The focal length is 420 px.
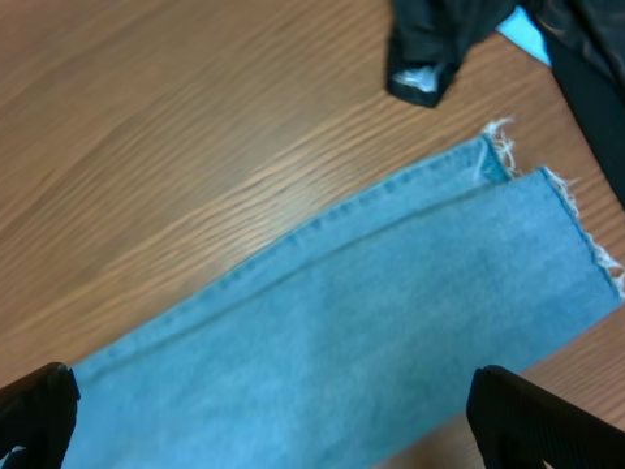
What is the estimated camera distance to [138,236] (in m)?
0.39

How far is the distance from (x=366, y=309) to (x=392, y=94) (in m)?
0.20

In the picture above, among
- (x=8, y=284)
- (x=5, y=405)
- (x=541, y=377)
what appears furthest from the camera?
(x=8, y=284)

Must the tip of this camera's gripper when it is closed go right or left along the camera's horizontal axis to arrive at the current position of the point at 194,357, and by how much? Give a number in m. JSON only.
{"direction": "left", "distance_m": 0.097}

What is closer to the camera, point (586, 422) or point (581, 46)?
point (586, 422)

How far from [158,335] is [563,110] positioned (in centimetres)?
41.0

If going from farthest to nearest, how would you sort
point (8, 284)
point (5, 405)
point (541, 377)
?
point (8, 284)
point (541, 377)
point (5, 405)

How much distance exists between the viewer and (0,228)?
400mm

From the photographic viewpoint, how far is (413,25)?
37.5 cm

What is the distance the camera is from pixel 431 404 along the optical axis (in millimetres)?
357

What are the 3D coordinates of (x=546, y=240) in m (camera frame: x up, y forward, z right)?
(-0.005, 0.364, 0.191)

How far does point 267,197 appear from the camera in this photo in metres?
0.39

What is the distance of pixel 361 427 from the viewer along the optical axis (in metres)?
0.36

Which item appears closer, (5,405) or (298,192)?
(5,405)

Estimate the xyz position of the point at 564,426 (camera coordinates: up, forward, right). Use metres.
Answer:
(-0.030, 0.070, 0.039)

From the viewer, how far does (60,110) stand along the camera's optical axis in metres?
0.41

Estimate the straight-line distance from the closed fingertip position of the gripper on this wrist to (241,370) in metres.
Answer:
0.29

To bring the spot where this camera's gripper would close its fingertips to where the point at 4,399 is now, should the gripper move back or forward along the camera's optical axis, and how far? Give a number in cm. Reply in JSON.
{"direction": "back", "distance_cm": 2.7}

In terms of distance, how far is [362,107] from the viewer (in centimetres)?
39.5

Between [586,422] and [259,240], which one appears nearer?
[586,422]

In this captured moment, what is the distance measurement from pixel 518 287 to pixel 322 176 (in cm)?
18.9

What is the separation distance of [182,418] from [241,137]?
26.3 cm

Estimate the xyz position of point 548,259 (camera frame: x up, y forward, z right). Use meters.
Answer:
(-0.021, 0.363, 0.192)

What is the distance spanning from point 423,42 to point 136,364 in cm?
38.4

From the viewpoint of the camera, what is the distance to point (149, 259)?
1.271 ft

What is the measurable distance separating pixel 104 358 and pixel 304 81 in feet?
1.05

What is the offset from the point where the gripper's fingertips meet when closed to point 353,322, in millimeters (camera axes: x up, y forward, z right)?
(-41, 275, 44)
